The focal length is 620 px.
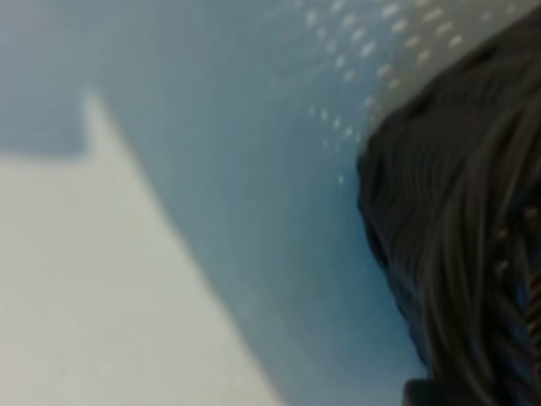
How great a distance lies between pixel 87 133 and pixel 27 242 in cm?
2.9

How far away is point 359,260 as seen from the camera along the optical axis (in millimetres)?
186

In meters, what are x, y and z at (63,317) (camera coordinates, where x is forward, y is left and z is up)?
(0.156, 0.051, -0.028)

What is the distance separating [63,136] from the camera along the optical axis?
14.1cm

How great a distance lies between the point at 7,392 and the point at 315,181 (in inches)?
3.74

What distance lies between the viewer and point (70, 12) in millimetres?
132

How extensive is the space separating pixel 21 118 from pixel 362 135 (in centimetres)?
8.5

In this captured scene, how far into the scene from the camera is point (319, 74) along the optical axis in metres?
0.16

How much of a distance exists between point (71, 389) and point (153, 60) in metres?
0.09

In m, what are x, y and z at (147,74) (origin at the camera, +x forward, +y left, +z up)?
(0.142, 0.028, 0.029)

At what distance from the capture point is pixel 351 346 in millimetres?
197

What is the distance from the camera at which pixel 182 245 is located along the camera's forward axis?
0.16 m

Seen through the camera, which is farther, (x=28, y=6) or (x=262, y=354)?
(x=262, y=354)

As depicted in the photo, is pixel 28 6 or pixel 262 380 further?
pixel 262 380

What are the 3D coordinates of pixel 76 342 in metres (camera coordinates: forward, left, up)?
(0.160, 0.049, -0.036)

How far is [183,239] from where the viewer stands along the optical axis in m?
0.16

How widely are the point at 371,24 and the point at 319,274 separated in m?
0.07

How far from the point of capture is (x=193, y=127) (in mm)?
151

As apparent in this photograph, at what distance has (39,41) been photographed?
132mm

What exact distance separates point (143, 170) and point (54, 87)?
0.090 ft
